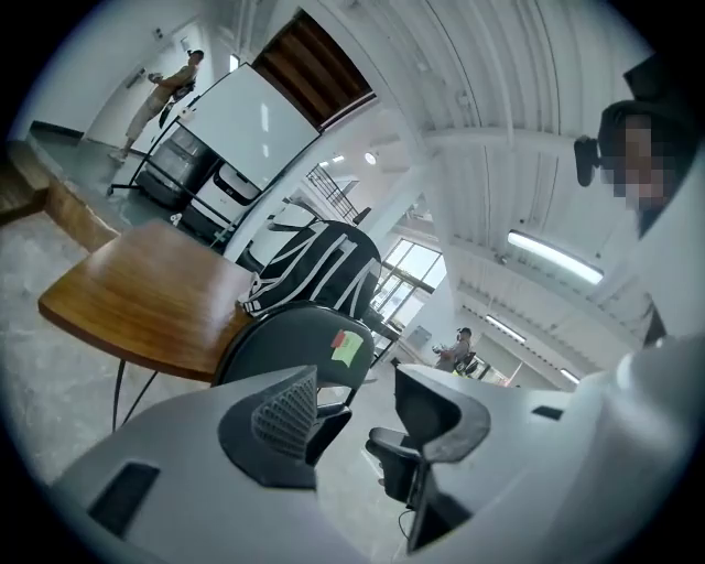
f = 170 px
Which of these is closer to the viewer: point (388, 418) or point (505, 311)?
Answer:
Point (388, 418).
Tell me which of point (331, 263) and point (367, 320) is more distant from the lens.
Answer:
Point (367, 320).
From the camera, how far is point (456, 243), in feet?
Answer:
Roughly 8.9 feet.
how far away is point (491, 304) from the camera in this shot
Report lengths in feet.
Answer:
Roughly 11.0 feet.
